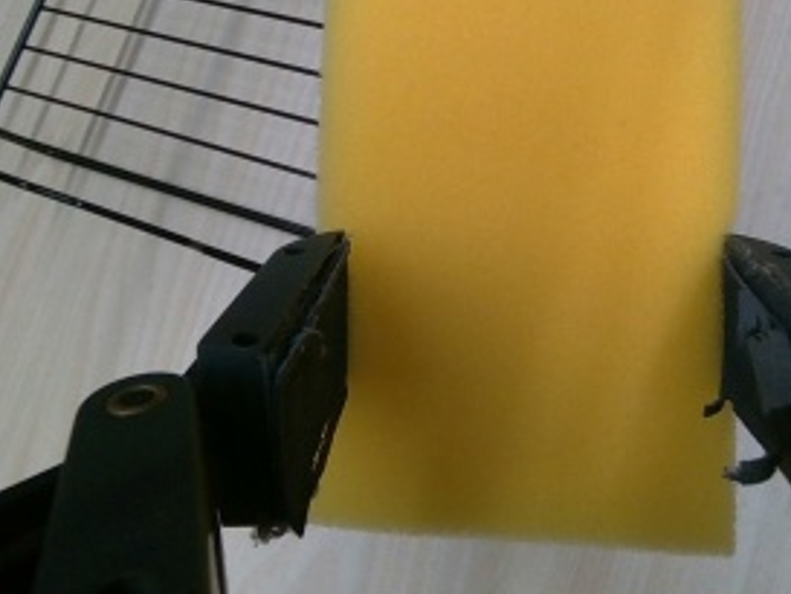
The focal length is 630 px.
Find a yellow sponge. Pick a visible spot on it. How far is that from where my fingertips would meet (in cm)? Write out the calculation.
Where the fingertips would meet: pixel (529, 288), depth ≈ 11.4 cm
Yellow sponge: pixel (531, 73), depth ≈ 9.8 cm
Ahead = object depth − fingertip depth = 9.8 − 11.4 = -1.6 cm
Right of the fingertips ≈ -0.1 cm
Down from the fingertips ≈ -3.4 cm
Total distance = √(ahead² + right² + down²) = √((-1.6)² + (-0.1)² + (-3.4)²) = 3.8 cm
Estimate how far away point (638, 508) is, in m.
0.093
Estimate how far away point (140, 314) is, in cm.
25.4
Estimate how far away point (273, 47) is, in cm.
26.8
